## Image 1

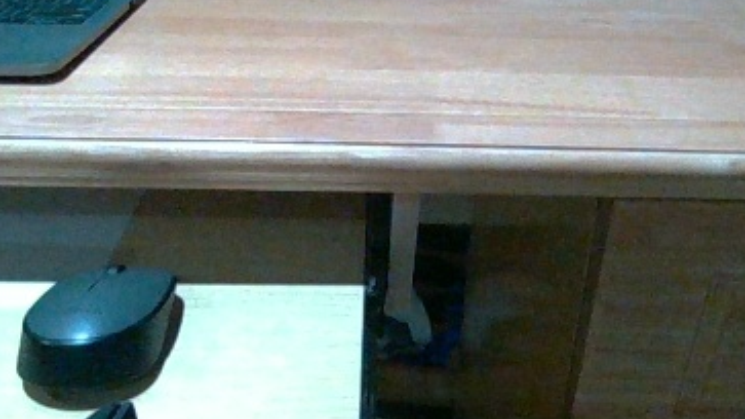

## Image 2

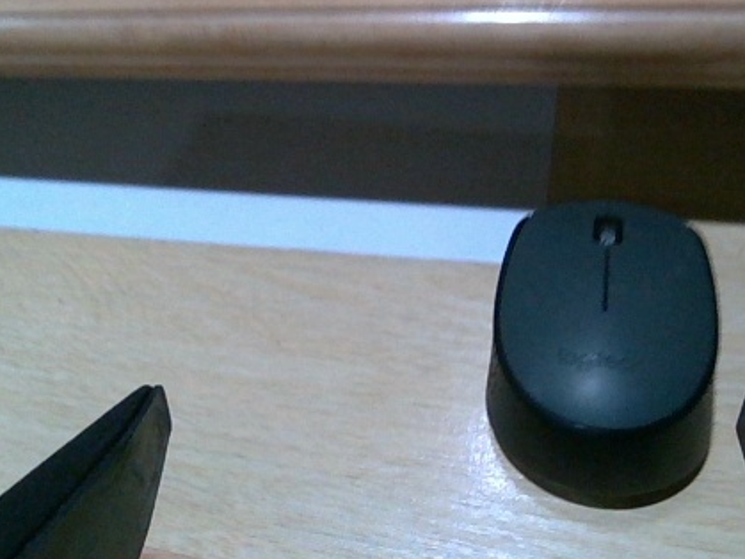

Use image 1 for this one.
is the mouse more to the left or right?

Left

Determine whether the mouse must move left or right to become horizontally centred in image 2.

Left

